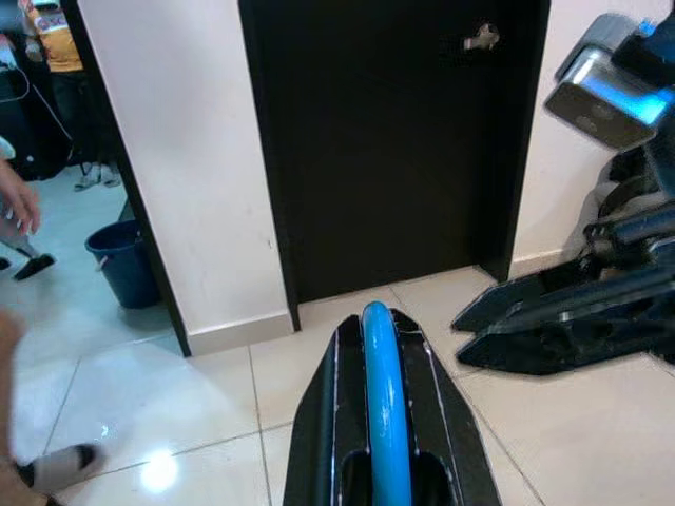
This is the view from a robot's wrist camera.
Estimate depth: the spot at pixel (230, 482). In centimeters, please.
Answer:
Approx. 95.2 centimeters.
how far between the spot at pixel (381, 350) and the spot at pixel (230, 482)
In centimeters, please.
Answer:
Approx. 103.8 centimeters.
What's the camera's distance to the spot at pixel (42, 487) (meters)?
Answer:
Approx. 0.940 meters.
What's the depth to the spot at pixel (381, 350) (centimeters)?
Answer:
Approx. 8.0 centimeters.
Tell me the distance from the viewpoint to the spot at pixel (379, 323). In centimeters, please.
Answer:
Approx. 8.5 centimeters.
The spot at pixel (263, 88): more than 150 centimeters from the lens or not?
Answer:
No.
